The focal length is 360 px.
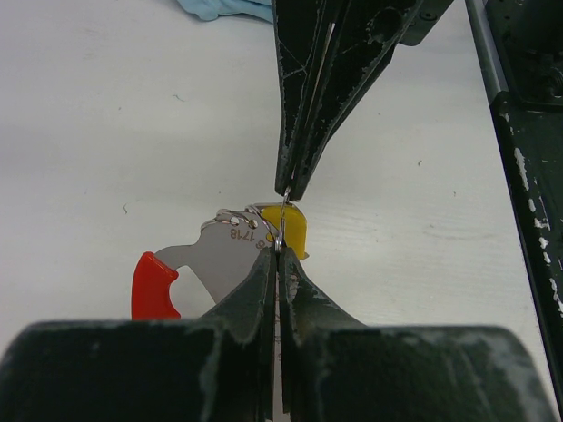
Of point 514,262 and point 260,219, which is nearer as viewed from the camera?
point 260,219

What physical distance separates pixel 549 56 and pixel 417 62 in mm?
129

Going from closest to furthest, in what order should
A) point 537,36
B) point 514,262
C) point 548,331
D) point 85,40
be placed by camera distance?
point 548,331
point 514,262
point 537,36
point 85,40

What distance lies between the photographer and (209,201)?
28.6 centimetres

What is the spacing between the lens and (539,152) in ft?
1.001

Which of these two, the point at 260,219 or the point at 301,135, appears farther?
the point at 260,219

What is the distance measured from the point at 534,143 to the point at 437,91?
4.00 inches

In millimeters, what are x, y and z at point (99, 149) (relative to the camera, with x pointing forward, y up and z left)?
(321, 56, 166)

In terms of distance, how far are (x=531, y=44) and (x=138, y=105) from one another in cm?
40.7

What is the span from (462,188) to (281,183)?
0.677 feet

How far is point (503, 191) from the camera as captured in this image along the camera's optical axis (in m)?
0.286

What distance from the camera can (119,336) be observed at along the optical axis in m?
0.033

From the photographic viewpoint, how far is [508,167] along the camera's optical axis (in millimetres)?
305

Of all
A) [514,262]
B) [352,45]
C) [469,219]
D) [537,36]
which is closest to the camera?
[352,45]

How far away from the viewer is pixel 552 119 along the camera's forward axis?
325mm

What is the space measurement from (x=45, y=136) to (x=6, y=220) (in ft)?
0.307

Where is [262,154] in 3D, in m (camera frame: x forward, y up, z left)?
(0.312, 0.050, 0.016)

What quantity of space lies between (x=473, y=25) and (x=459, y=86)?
0.419 ft

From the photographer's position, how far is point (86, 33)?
42.7 centimetres

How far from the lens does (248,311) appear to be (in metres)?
0.082

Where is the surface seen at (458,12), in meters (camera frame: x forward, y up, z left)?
(0.436, 0.249, -0.221)

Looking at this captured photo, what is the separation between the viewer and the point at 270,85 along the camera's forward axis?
1.194ft

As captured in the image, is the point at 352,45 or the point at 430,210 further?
the point at 430,210
